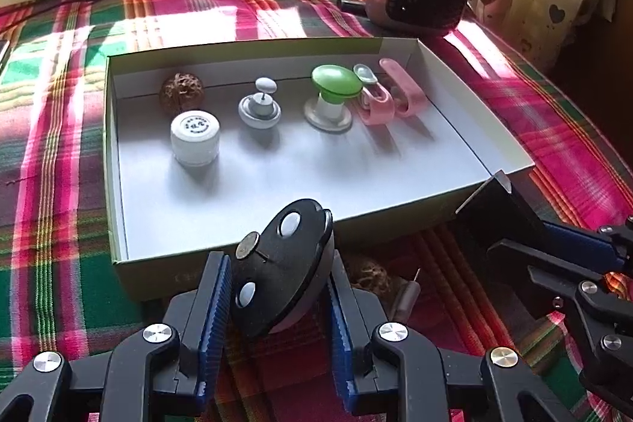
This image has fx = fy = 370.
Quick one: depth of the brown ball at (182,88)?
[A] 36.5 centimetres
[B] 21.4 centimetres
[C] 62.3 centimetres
B
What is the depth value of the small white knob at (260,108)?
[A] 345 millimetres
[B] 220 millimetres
B
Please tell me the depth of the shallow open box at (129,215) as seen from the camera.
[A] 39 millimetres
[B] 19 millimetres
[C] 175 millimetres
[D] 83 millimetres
C
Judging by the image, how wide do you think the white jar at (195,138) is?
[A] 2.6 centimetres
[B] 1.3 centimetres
A
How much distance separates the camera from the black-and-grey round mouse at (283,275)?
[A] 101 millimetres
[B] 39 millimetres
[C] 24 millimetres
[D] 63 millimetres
A
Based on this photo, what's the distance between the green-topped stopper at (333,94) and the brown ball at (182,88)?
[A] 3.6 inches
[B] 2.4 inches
A
